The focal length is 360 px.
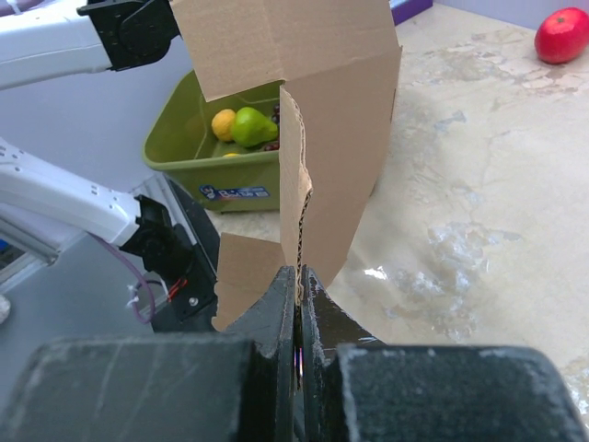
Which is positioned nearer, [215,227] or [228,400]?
[228,400]

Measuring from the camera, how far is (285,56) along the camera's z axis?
0.171m

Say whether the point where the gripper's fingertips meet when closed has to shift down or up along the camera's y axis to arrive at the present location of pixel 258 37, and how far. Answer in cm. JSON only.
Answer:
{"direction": "up", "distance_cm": 10.4}

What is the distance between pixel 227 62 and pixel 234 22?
1.7 centimetres

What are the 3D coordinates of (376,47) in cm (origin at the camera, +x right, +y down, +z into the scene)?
(4.8, -11.4, 23.0)

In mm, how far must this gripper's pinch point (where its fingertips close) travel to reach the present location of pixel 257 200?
450

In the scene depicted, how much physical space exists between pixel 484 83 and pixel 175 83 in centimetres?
58.8

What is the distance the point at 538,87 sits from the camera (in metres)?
0.590

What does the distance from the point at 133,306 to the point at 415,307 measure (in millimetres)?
458

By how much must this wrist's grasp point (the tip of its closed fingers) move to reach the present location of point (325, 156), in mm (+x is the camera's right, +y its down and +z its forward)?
(15, -60, 65)

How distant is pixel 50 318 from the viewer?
2.228ft

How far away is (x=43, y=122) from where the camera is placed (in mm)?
646

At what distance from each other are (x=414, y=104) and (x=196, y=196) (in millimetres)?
429

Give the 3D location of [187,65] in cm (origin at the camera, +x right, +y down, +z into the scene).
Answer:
(-22.9, -32.1, 71.8)

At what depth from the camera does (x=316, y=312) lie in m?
0.091

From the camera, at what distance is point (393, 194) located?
575 mm

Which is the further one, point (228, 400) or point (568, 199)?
point (568, 199)

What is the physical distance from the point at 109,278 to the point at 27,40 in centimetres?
46.9

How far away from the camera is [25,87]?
598 mm

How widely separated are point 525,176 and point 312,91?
0.452 m

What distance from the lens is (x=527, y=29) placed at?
674 millimetres

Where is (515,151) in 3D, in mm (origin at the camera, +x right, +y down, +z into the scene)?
(322, -113, 540)

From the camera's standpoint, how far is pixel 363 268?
522 millimetres

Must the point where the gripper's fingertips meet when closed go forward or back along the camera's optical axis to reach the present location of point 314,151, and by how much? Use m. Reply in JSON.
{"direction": "forward", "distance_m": 0.054}

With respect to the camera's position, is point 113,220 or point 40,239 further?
point 40,239

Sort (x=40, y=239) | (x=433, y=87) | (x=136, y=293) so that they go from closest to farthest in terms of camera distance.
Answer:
1. (x=136, y=293)
2. (x=433, y=87)
3. (x=40, y=239)

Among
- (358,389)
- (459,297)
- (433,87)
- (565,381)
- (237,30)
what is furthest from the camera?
(433,87)
